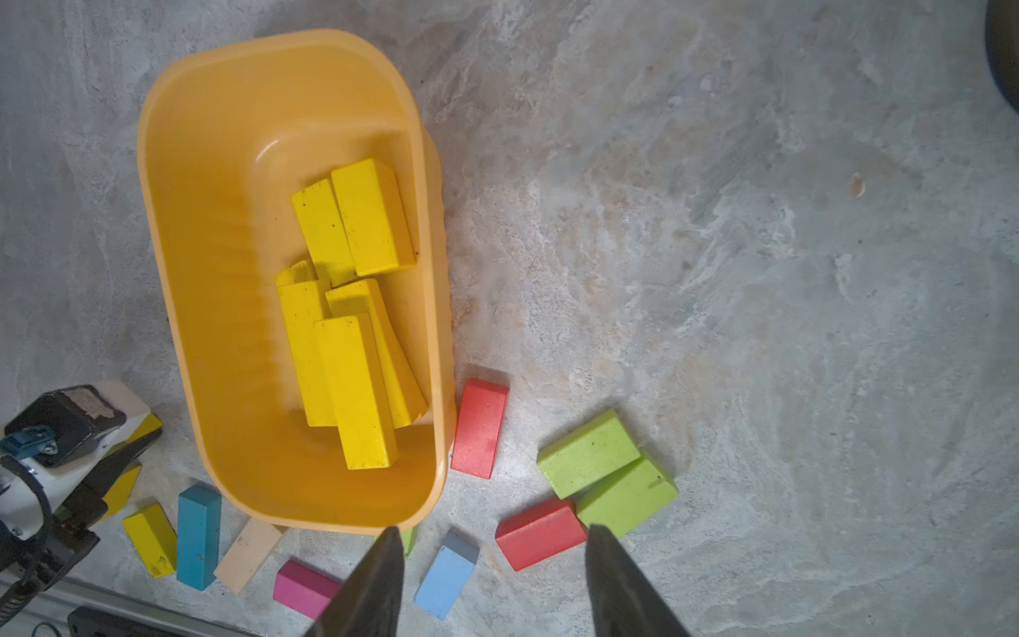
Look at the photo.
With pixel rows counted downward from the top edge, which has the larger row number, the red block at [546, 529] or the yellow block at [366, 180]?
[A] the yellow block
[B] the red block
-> [B] the red block
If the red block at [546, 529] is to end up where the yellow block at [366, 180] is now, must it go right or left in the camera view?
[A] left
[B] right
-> [A] left
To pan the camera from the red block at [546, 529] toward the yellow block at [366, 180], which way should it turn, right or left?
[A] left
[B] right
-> [A] left
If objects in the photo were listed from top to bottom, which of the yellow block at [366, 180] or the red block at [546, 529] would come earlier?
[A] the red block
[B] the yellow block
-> [B] the yellow block
